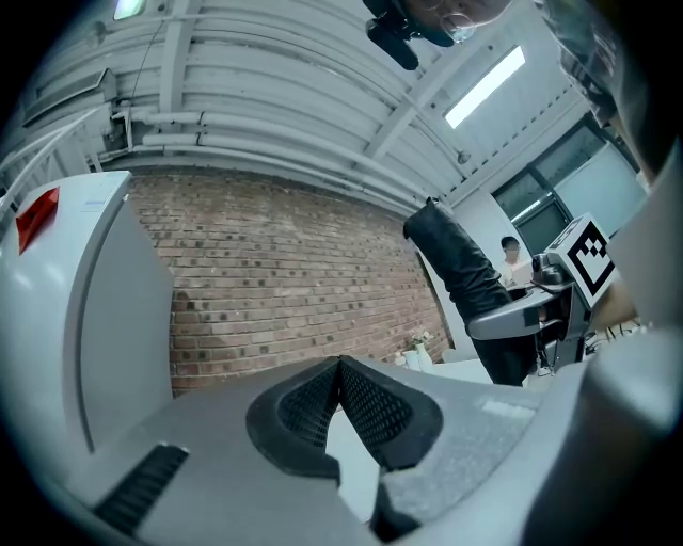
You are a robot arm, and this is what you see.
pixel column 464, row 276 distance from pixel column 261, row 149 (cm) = 146.7
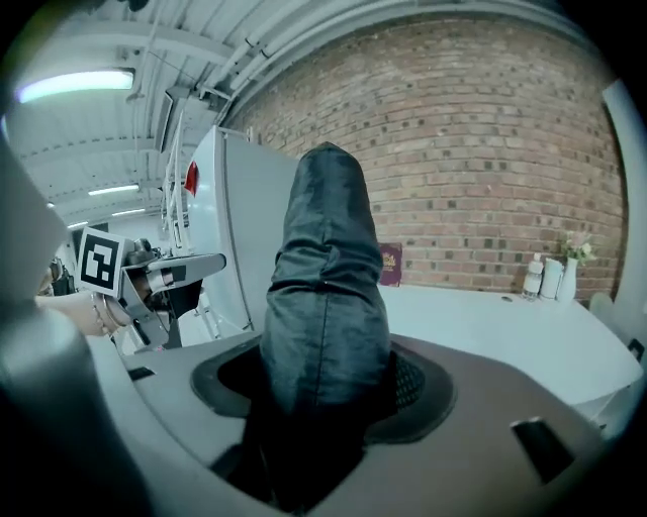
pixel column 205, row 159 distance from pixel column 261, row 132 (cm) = 94.0
